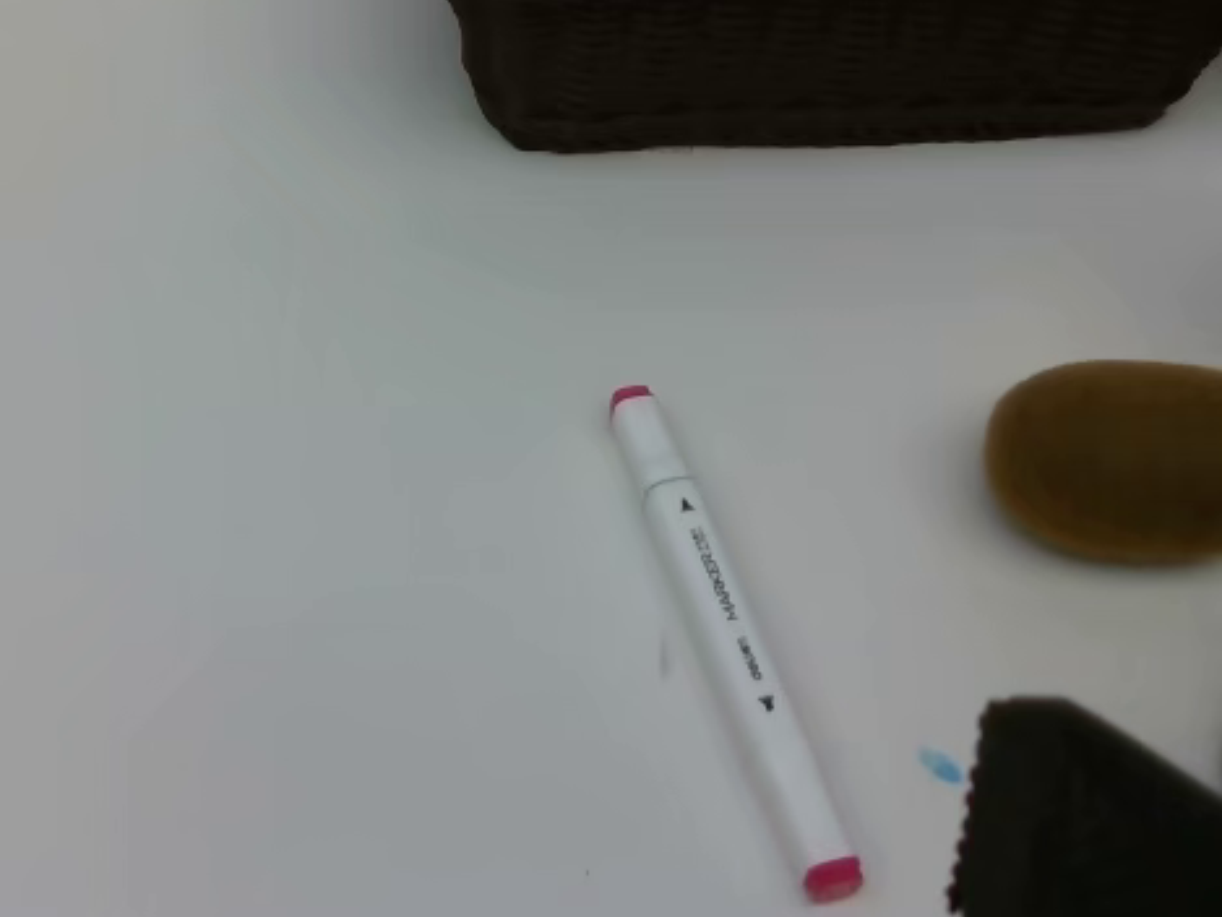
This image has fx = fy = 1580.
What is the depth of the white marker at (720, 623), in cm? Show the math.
Actual size ≈ 15.3 cm
Opposite edges: (620, 392), (839, 899)
Size in the image = sqrt((839 - 620)^2 + (899 - 392)^2) = 552 px
Depth = focal length * actual size / size in the image = 1580 * 15.3 / 552 = 43.8 cm
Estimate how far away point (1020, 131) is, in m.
0.554
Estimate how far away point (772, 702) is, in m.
0.395
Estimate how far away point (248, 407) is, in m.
0.476
